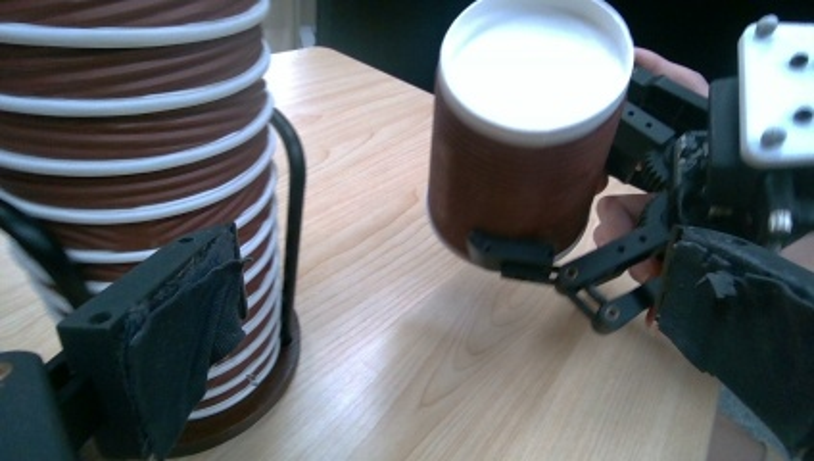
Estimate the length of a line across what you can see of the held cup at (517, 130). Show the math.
Physical span ≈ 6.9 cm
Edge pixels: (434, 124), (614, 138)
Span in pixels = √((614 − 434)² + (138 − 124)²) = 181 px
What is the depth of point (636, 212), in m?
0.20
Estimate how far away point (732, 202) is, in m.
0.15
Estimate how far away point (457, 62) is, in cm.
15.5
